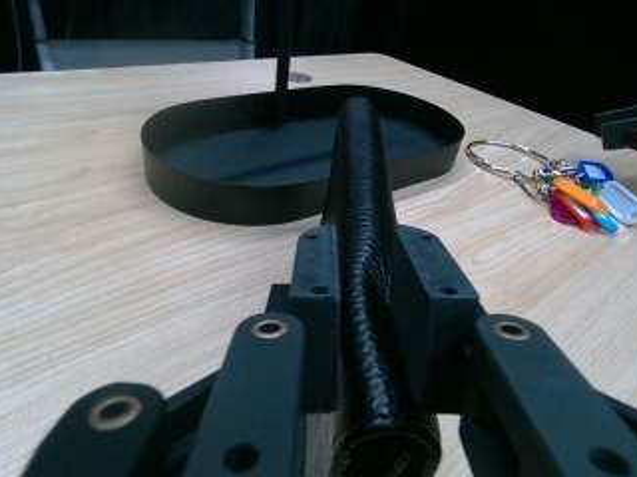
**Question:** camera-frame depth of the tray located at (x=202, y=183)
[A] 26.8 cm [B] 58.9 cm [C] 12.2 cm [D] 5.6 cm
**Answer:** A

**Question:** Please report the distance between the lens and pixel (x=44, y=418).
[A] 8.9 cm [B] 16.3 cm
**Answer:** B

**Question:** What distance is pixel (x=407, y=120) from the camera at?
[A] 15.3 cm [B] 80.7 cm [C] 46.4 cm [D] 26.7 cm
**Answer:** C

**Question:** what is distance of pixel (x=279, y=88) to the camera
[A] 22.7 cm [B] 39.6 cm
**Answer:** B

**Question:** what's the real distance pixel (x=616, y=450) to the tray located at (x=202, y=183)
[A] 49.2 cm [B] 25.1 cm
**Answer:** B

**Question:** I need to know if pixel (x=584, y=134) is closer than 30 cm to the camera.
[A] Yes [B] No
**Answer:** B

